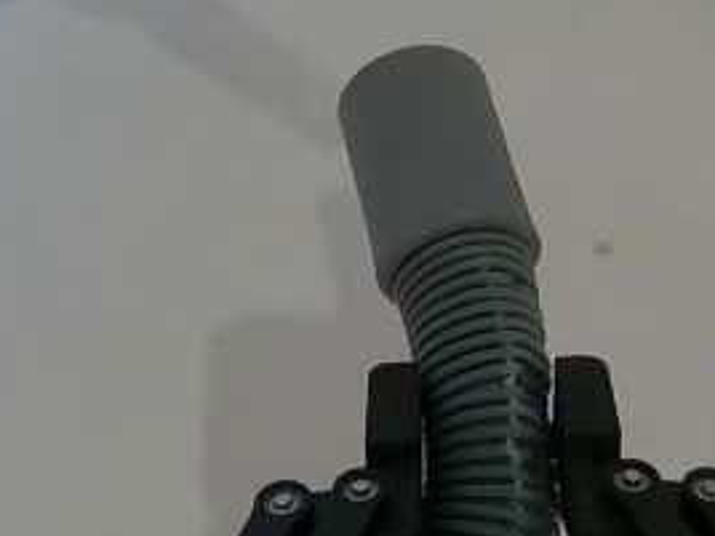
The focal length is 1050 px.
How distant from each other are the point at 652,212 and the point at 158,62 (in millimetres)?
147

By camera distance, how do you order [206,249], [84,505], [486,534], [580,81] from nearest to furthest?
[486,534] < [84,505] < [206,249] < [580,81]

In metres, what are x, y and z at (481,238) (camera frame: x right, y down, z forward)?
(0.020, -0.005, 0.166)

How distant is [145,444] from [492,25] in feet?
0.561

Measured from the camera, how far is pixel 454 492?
0.153 m

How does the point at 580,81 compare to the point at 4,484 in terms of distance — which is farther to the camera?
the point at 580,81

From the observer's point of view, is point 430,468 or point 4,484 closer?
point 430,468

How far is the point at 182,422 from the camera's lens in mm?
245

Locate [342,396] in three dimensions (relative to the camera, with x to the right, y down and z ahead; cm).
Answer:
(-0.3, 3.1, 25.2)

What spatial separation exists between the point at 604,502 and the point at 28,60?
0.219 meters

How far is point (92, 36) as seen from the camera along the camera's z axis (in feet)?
1.010

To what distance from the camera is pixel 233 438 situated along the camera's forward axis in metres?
0.244

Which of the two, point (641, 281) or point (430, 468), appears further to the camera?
point (641, 281)

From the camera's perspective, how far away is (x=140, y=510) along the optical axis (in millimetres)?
232

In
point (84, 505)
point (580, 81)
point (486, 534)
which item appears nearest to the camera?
point (486, 534)

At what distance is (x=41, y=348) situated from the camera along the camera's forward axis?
252 mm

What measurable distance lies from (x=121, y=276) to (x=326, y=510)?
0.134 m

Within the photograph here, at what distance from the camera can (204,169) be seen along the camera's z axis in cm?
28.6

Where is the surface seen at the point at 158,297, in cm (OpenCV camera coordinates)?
(-4.8, 0.7, 26.2)

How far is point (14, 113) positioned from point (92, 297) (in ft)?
0.206

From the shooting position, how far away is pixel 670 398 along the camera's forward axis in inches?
10.26

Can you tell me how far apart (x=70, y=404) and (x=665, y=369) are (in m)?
0.146

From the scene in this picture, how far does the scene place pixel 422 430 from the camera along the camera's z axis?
0.510 feet
